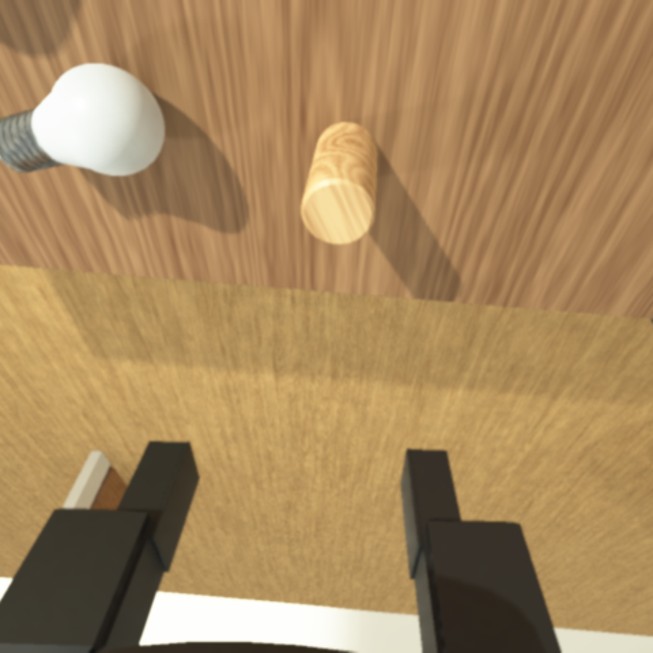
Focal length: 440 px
Question: teleop check: sideways distance from claw to the spot at column 576, row 207?
A. 136 millimetres to the right
B. 136 millimetres to the left
Answer: A

Question: teleop check: sideways distance from claw to the bulb at column 85, row 125?
A. 99 millimetres to the left
B. 99 millimetres to the right
Answer: A

Question: what depth is the bulb at column 85, row 125 at
A. 41 millimetres
B. 86 millimetres
C. 182 millimetres
Answer: C

Question: Should the TCP slide left or right to align with the spot at column 525, row 21?
A. left
B. right
Answer: B

Question: Quick one: fingertip distance to the cylinder at column 342, row 185?
A. 61 millimetres
B. 113 millimetres
Answer: B

Question: Is the spot at column 44, row 151 on the gripper's right or left side?
A. right
B. left
Answer: B

